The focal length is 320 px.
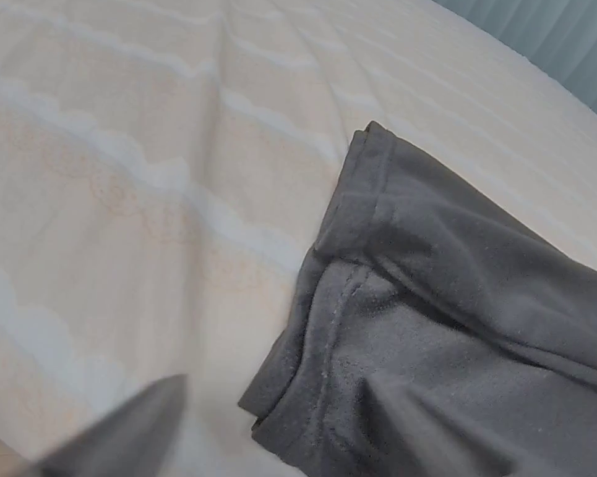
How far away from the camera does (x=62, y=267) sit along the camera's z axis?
90 millimetres

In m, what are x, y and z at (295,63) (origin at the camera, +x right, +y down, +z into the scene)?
(-0.001, -0.127, 0.214)

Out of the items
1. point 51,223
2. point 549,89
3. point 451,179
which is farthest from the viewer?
point 549,89

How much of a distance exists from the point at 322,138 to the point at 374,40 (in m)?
0.236

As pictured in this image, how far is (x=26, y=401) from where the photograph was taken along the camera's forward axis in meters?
0.069

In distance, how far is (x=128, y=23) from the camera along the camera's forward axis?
0.185 meters

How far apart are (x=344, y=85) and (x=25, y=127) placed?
0.203 meters

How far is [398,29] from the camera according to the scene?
0.401 meters

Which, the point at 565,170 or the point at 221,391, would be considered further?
the point at 565,170

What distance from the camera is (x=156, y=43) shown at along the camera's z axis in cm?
17.8

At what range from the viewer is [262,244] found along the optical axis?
12.3cm

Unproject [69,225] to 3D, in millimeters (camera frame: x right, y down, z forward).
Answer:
(-81, -4, 98)

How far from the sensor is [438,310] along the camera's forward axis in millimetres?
121

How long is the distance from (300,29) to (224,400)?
0.301 meters

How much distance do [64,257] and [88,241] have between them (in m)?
0.010

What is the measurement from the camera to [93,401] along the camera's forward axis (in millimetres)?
75

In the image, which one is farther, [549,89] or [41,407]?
[549,89]

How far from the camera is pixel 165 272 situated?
10.1cm

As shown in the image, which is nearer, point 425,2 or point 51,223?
point 51,223

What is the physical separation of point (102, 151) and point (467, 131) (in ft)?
0.911

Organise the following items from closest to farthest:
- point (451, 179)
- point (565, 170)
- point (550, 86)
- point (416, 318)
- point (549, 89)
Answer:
point (416, 318) < point (451, 179) < point (565, 170) < point (549, 89) < point (550, 86)

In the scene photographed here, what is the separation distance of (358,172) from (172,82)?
0.369 ft

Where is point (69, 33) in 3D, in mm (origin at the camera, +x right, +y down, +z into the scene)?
(-151, -136, 157)
